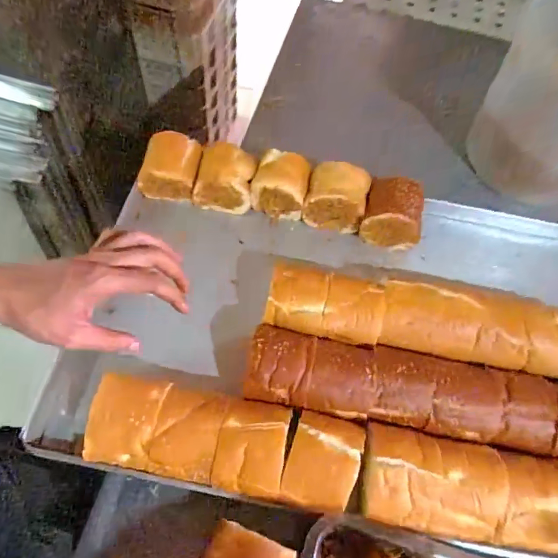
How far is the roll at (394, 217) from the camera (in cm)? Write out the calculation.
Opposite edges: (390, 176), (390, 248)
Real span ≈ 10.1 cm
Apparent span = 248 - 176 = 72 px
Focal length ≈ 430 px
Distance from the camera = focal length * real span / apparent span = 430 * 10.1 / 72 = 60.3 cm
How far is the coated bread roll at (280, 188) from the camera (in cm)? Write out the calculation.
Opposite edges: (289, 151), (273, 218)
Real span ≈ 9.9 cm
Apparent span = sqrt((289 - 273)^2 + (218 - 151)^2) = 69 px
Distance from the camera = focal length * real span / apparent span = 430 * 9.9 / 69 = 61.7 cm
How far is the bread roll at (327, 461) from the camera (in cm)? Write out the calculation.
Opposite edges: (335, 418), (310, 509)
Real span ≈ 9.8 cm
Apparent span = sqrt((335 - 310)^2 + (509 - 418)^2) = 94 px
Distance from the camera = focal length * real span / apparent span = 430 * 9.8 / 94 = 44.8 cm
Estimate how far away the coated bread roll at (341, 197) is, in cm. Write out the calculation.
Opposite edges: (344, 161), (329, 229)
Real span ≈ 10.1 cm
Apparent span = sqrt((344 - 329)^2 + (229 - 161)^2) = 70 px
Distance from the camera = focal length * real span / apparent span = 430 * 10.1 / 70 = 62.0 cm
